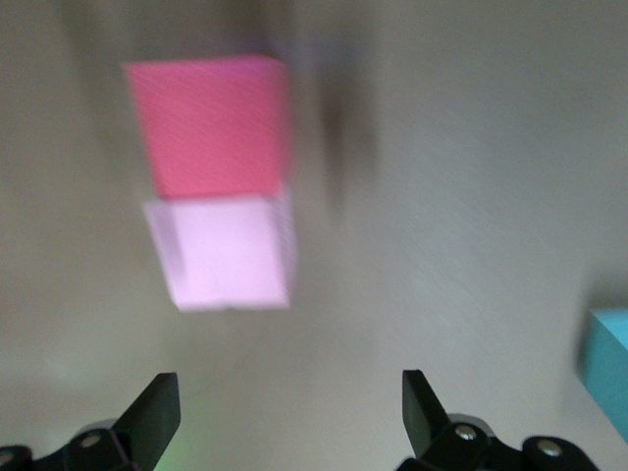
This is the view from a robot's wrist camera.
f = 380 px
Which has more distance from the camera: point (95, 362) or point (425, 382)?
Of point (425, 382) and point (95, 362), the one sitting further away is point (95, 362).

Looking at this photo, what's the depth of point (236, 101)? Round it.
The estimated depth of point (236, 101) from the camera is 0.16 metres.

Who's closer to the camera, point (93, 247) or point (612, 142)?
Comparing how far point (93, 247) and point (612, 142) are from the camera, the nearer is point (612, 142).

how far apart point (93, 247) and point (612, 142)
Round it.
The straight-line distance between point (93, 247) and point (612, 142) is 0.34 metres.

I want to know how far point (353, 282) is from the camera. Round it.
Measured from the camera, point (353, 282) is 0.27 metres away.

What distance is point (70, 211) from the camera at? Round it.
The camera's distance to point (70, 211) comes out to 0.26 metres.

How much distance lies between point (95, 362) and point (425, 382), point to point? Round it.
The direct distance between point (95, 362) and point (425, 382) works out to 0.30 metres.

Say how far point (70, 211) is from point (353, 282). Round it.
The distance from point (70, 211) to point (353, 282) is 0.20 metres.

